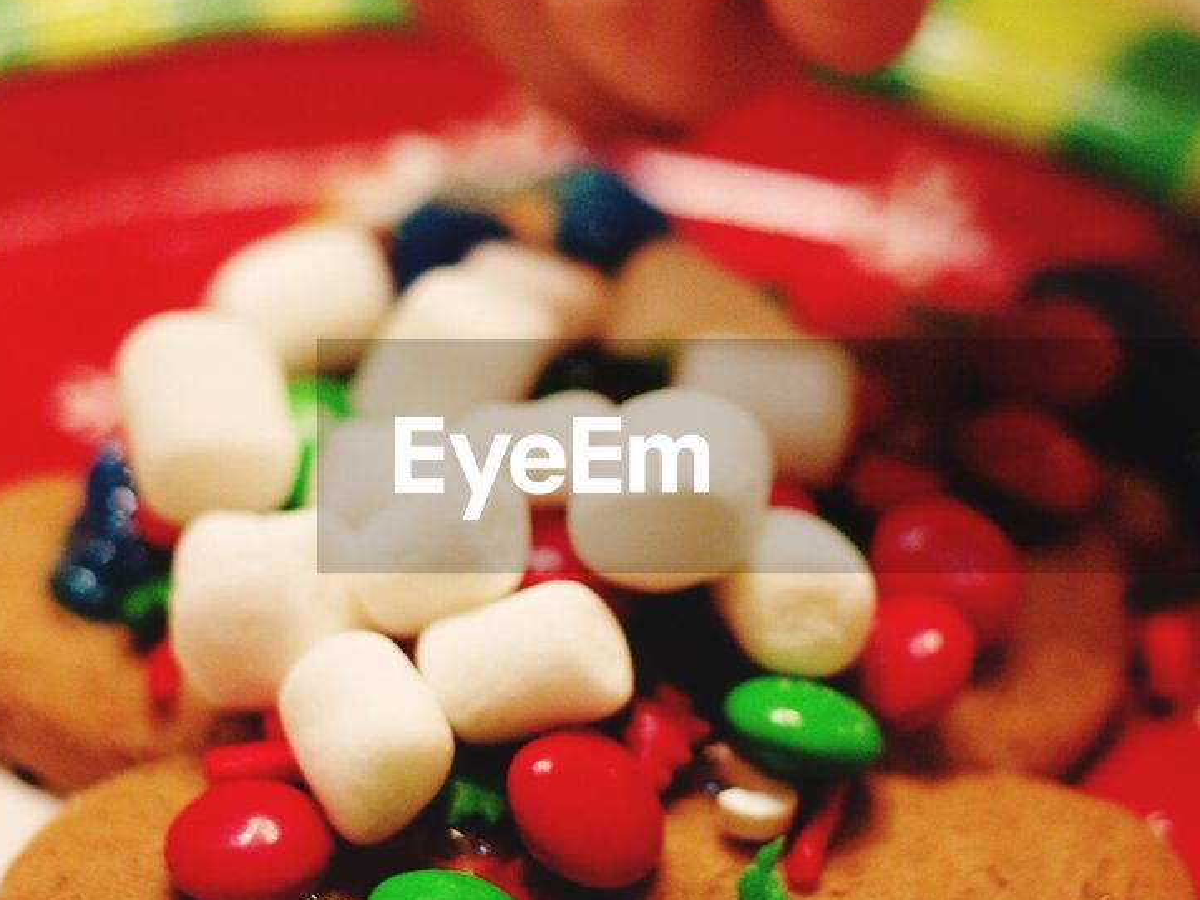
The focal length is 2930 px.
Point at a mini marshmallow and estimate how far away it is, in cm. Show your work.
Pixel: (206, 415)
Edges: (168, 316), (243, 510)
Size in pixels = √((243 − 168)² + (510 − 316)²) = 208 px
Physical size ≈ 1.5 cm
Depth = focal length × physical size ÷ size in pixels = 2930 × 1.5 ÷ 208 = 21.1 cm
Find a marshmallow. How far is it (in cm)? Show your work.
Pixel: (526, 665)
Edges: (425, 679), (629, 646)
Size in pixels = √((629 − 425)² + (679 − 646)²) = 207 px
Physical size ≈ 1.4 cm
Depth = focal length × physical size ÷ size in pixels = 2930 × 1.4 ÷ 207 = 19.8 cm
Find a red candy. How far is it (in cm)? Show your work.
Pixel: (586, 809)
Edges: (530, 743), (643, 877)
Size in pixels = √((643 − 530)² + (877 − 743)²) = 175 px
Physical size ≈ 1.2 cm
Depth = focal length × physical size ÷ size in pixels = 2930 × 1.2 ÷ 175 = 20.1 cm
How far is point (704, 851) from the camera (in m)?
0.204
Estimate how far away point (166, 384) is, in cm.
21.8
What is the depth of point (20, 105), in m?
0.293
